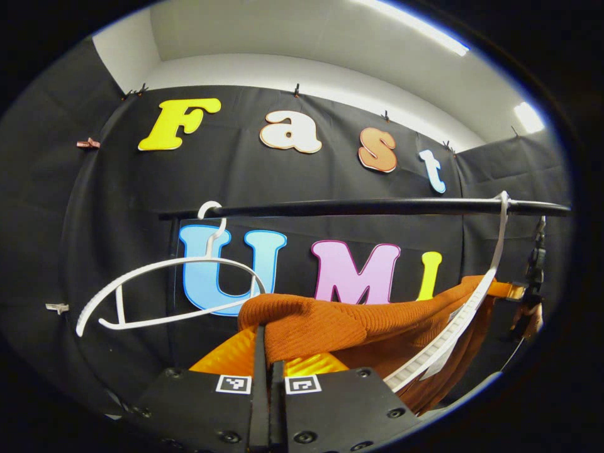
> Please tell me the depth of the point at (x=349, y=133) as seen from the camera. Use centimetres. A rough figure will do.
78 centimetres
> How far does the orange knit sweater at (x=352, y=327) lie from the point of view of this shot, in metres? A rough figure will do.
0.11 metres
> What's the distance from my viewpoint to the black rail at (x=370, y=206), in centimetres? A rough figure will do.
19 centimetres
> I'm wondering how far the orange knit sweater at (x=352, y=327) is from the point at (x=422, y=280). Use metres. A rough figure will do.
0.81 metres
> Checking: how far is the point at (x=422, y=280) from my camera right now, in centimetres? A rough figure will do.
73 centimetres
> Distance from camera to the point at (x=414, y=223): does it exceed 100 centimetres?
No
